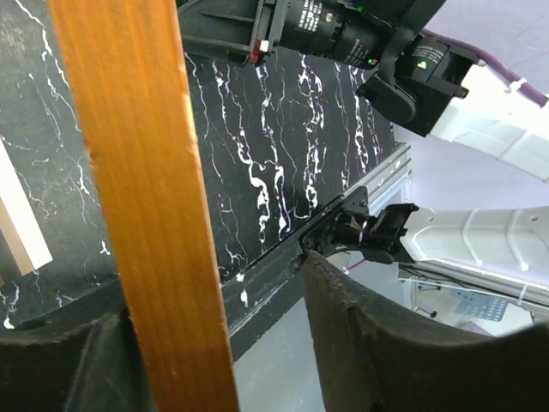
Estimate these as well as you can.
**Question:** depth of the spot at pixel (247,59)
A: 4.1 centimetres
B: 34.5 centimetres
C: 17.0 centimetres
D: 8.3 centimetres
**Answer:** B

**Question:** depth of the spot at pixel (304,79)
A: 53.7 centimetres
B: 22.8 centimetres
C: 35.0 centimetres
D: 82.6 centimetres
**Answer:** A

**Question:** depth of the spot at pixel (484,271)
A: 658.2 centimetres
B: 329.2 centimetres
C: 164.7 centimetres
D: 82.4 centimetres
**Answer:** D

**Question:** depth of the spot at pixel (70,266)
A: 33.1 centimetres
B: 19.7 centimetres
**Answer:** A

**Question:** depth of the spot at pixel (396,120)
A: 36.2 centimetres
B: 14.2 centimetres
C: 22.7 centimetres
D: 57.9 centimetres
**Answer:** A

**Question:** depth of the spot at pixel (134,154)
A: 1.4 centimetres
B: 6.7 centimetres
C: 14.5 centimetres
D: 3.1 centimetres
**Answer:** B

